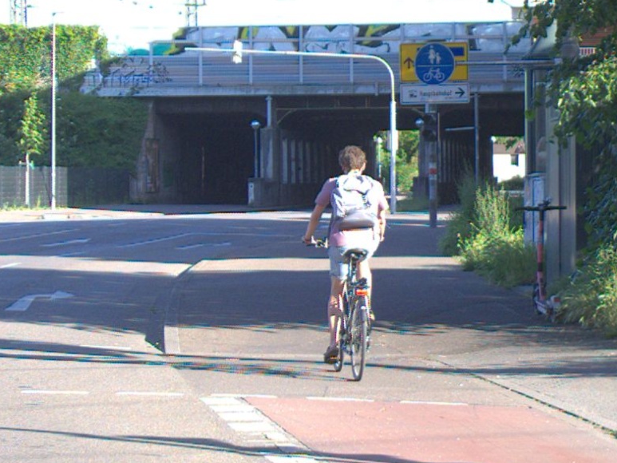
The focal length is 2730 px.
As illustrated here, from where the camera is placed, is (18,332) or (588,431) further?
(18,332)

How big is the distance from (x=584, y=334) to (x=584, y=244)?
6.17 metres

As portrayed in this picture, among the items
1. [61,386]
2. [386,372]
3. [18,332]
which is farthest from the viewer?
[18,332]

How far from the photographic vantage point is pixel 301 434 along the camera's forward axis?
16.9 meters

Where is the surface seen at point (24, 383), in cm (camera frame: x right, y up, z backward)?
(-215, -114, -2062)

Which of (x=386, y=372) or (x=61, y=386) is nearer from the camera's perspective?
(x=61, y=386)

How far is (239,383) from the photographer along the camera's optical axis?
2095cm

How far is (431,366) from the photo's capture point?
934 inches

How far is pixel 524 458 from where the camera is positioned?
15.9 metres

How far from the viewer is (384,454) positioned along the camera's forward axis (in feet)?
52.3

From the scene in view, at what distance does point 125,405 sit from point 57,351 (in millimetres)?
5932

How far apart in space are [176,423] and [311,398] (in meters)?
2.37

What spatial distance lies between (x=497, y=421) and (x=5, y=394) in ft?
12.3

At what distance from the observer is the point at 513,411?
62.5 feet

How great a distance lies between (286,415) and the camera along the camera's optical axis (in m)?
18.3

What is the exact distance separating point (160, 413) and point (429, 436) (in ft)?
7.23

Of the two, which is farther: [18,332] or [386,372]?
[18,332]

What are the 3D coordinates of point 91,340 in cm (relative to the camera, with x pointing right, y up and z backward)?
(-211, -105, -2663)

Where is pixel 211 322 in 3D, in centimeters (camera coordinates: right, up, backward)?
(-100, -94, -2838)

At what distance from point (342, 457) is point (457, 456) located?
2.34 feet

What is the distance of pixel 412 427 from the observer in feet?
58.1

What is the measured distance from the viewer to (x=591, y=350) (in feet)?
80.9

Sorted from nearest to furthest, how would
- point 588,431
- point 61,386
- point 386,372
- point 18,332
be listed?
point 588,431, point 61,386, point 386,372, point 18,332
